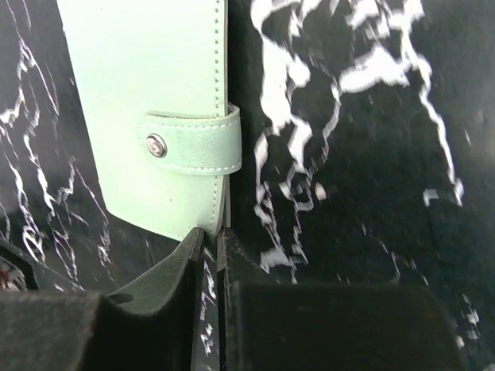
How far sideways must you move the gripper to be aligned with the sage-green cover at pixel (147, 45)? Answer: left: 2.0cm
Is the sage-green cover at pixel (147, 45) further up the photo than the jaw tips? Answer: yes
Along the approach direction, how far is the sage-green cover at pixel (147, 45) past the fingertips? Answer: 3.6cm
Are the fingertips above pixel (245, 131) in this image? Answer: no
